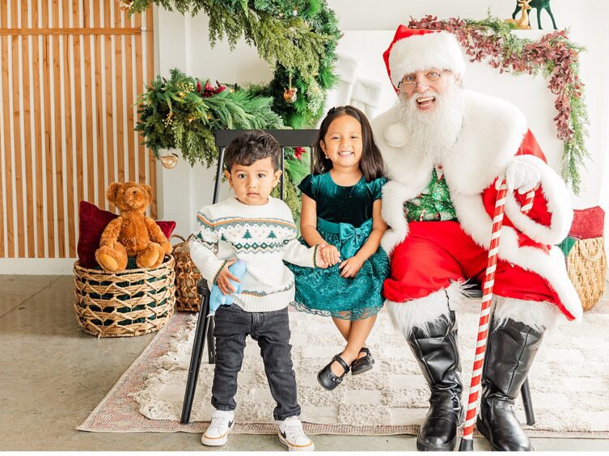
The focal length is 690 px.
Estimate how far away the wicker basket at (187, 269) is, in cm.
348.2
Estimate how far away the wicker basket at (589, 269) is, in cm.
340.4
